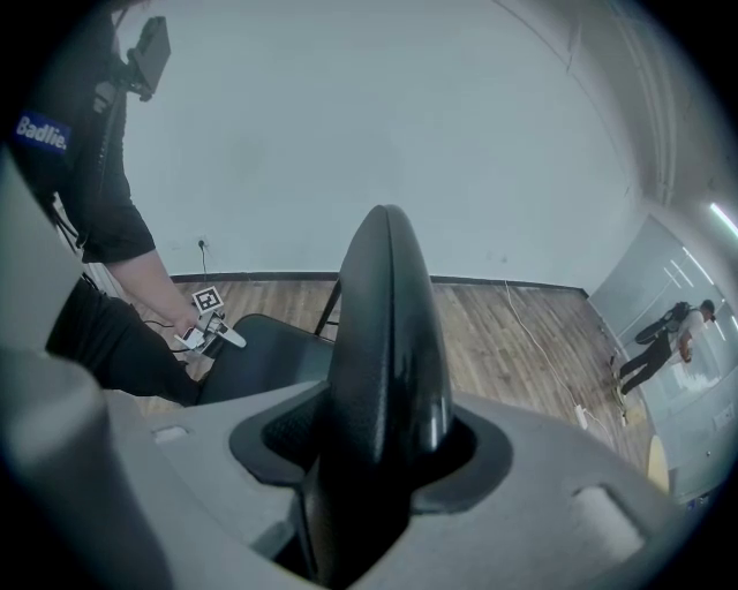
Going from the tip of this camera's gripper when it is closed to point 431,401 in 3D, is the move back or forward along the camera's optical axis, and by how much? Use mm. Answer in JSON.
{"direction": "back", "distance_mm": 44}

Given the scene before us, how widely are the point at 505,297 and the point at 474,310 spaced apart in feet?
1.905

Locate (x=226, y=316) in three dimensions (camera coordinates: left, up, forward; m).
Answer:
(0.895, -0.117, 0.894)

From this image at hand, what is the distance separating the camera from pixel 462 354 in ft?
3.539

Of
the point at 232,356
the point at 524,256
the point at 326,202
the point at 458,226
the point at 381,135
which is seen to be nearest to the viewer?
the point at 232,356

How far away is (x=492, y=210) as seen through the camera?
1.042 metres

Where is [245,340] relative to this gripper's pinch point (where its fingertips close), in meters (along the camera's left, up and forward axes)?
(0.336, -0.064, 0.299)

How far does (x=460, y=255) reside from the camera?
4.368ft

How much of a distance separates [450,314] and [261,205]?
1.488m

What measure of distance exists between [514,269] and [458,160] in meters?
1.364

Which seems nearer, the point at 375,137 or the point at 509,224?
the point at 375,137

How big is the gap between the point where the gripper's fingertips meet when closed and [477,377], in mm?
1221

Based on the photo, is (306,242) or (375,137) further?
(306,242)

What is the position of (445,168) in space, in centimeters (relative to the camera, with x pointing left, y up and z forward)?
(-42.7, 74.2, 82.5)

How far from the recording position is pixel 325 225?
1.000 meters

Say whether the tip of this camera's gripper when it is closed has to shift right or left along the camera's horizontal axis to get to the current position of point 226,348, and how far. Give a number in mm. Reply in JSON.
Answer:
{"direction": "left", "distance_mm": 387}

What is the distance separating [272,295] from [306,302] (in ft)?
0.780

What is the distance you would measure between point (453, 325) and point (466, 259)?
0.589 meters

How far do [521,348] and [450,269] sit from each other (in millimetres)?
939

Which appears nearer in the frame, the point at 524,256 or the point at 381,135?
the point at 381,135

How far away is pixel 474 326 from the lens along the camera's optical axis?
1.256 metres

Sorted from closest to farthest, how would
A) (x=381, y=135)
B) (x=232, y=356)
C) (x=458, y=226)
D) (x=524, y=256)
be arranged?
(x=232, y=356) < (x=381, y=135) < (x=458, y=226) < (x=524, y=256)

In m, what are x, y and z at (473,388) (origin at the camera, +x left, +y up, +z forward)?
(-0.638, -0.573, 0.928)

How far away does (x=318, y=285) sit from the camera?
124.7 cm

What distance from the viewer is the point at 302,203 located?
87.8cm

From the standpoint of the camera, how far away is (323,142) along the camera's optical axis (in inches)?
26.28

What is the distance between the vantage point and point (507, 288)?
170.2 cm
